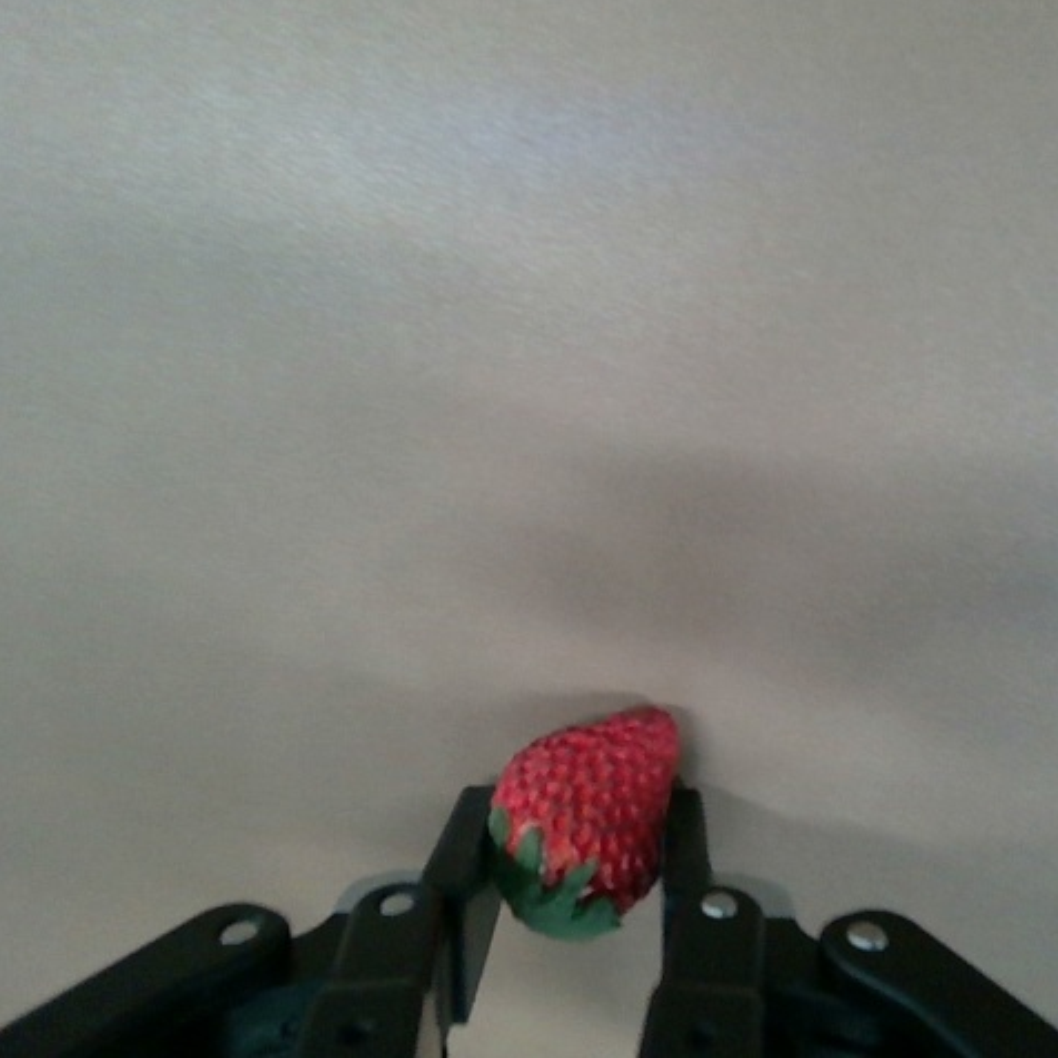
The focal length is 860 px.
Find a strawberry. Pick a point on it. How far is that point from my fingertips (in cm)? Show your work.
Where the fingertips would meet: at (584, 841), depth ≈ 16.4 cm
Strawberry: at (583, 792), depth ≈ 13.4 cm
Forward = object depth − fingertip depth = 13.4 − 16.4 = -3.0 cm
Right of the fingertips ≈ 0.2 cm
Down from the fingertips ≈ -1.9 cm
Total distance = √(forward² + right² + down²) = √((-3.0)² + 0.2² + (-1.9)²) = 3.6 cm
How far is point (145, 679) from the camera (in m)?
0.17
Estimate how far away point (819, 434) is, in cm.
14.3
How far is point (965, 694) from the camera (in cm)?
14.9
